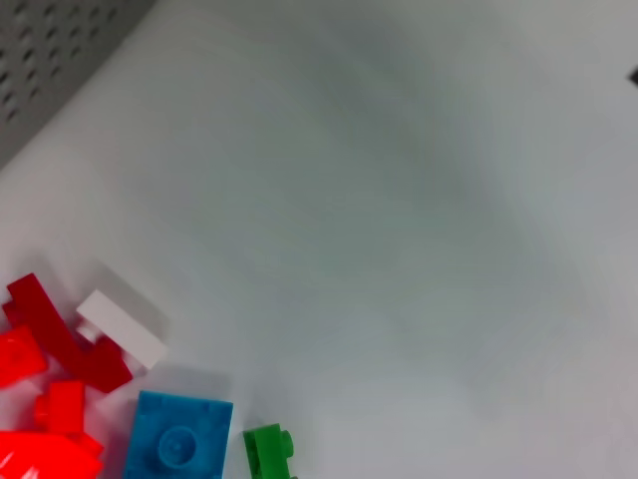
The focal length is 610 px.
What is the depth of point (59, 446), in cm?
18.8
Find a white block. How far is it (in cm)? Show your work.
Pixel: (123, 330)
Edges: (85, 300), (159, 359)
Size in pixels = √((159 - 85)² + (359 - 300)²) = 95 px
Actual size ≈ 3.1 cm
Depth = focal length × actual size / size in pixels = 610 × 3.1 / 95 = 19.9 cm
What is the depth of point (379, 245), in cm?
25.9
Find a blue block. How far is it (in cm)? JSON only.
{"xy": [180, 443], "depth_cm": 20.3}
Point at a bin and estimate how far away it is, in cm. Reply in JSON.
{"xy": [50, 60], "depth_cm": 18.8}
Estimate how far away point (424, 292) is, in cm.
25.9
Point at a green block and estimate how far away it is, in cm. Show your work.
Pixel: (264, 452)
Edges: (246, 451), (293, 451)
Size in pixels = 293 - 246 = 47 px
Actual size ≈ 1.7 cm
Depth = focal length × actual size / size in pixels = 610 × 1.7 / 47 = 22.1 cm
